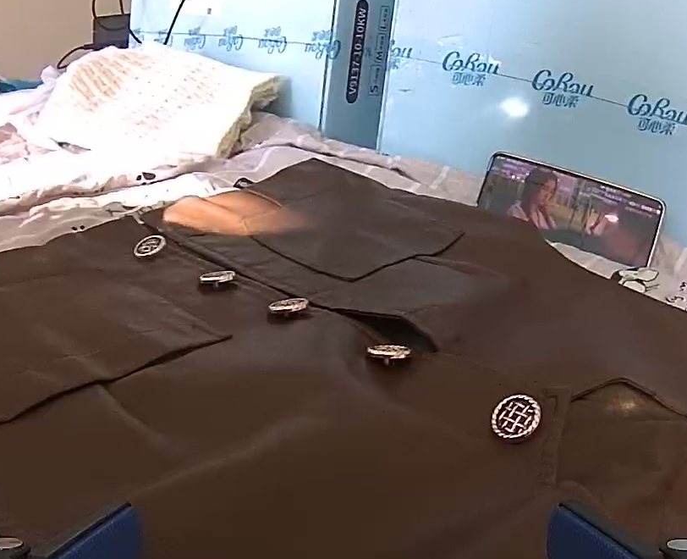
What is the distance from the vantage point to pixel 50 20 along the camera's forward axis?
79.93 inches

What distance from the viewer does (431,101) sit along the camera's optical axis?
582mm

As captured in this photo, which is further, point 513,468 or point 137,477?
point 513,468

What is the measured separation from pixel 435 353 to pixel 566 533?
17.7 cm

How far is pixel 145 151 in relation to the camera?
619 millimetres

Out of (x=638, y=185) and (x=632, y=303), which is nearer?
(x=632, y=303)

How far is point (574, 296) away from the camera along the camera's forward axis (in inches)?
14.33

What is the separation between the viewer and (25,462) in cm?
18.4

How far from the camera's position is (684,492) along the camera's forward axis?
214 mm

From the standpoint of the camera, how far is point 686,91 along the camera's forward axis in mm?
459

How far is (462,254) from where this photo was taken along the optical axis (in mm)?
415

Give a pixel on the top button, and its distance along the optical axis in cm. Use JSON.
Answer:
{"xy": [519, 419], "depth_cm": 24.0}

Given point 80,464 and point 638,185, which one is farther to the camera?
point 638,185

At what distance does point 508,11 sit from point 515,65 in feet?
0.168

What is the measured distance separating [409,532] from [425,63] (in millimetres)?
489

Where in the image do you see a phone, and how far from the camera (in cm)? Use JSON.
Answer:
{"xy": [574, 207], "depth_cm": 51.9}

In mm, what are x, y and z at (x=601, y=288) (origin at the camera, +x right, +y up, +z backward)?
(164, -3, -379)

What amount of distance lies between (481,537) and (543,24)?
46.7 centimetres

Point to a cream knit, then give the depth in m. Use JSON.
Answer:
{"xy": [159, 102], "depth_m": 0.673}

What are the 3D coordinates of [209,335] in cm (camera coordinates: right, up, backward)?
(-6.2, -2.5, -28.5)
